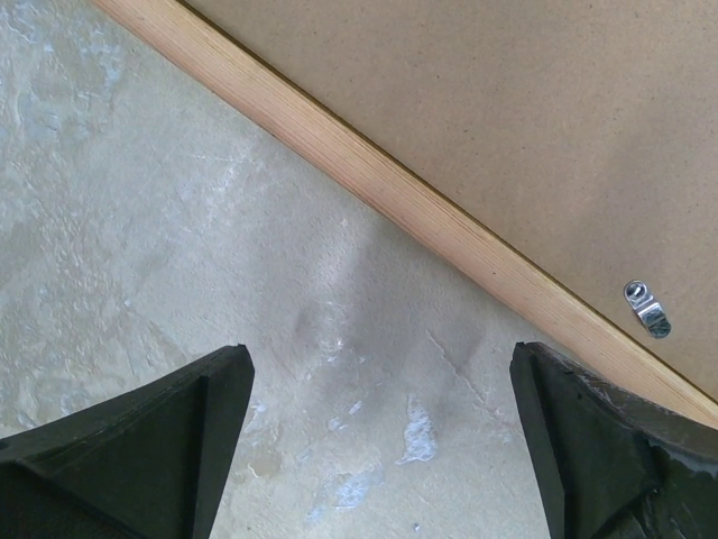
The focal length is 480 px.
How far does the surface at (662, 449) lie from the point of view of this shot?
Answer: about 6.5cm
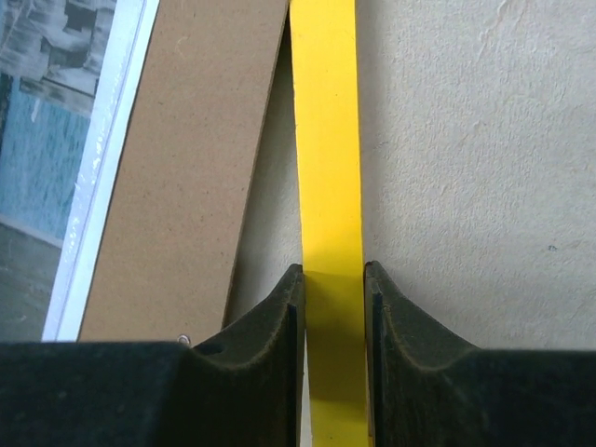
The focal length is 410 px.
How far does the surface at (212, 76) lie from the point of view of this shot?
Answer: about 14.7cm
